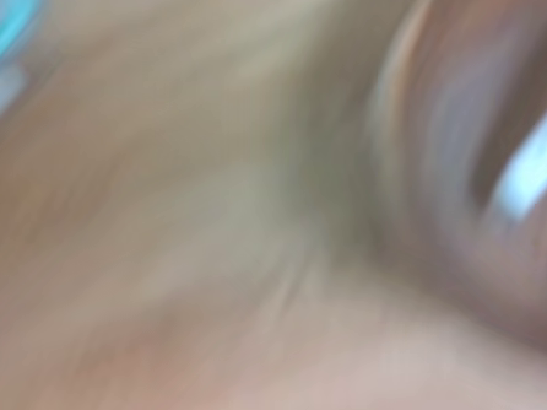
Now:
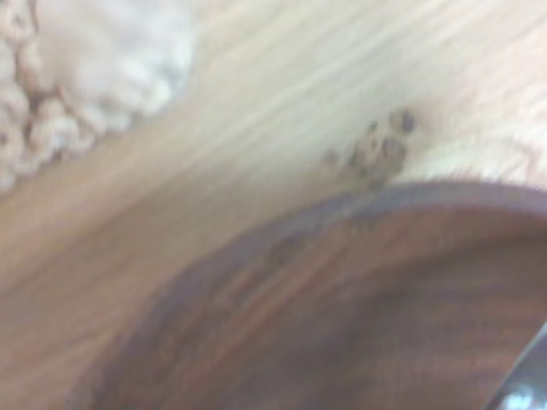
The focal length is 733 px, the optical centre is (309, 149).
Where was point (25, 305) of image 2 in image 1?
[348, 18]
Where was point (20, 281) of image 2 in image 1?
[346, 5]
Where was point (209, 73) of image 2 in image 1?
out of view
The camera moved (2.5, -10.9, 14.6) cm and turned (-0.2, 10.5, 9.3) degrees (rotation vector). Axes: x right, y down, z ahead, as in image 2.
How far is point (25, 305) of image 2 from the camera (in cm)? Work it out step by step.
In image 1: (348, 18)
Lens distortion: small
With the camera's turn undone = (348, 18) rotated by (0.2, -10.5, -9.3) degrees = (191, 20)
Disparity in y = 20 − 305 = -285 px
Pixels from centre = 20 − 149 = -129 px
Depth = (focal length × move down − pixels from centre × move ahead) ÷ disparity = (733 × (-10.9) − (-129) × 14.6) ÷ (-285) = (-7989.7 − (-1883.4)) ÷ (-285) = -6106.3 ÷ (-285) = 21.4 cm
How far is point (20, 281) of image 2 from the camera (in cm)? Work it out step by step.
In image 1: (346, 5)
Lens distortion: small
With the camera's turn undone = (346, 5) rotated by (0.2, -10.5, -9.3) degrees = (187, 8)
Disparity in y = 8 − 281 = -273 px
Pixels from centre = 8 − 149 = -141 px
Depth = (focal length × move down − pixels from centre × move ahead) ÷ disparity = (733 × (-10.9) − (-141) × 14.6) ÷ (-273) = (-7989.7 − (-2058.6)) ÷ (-273) = -5931.1 ÷ (-273) = 21.7 cm
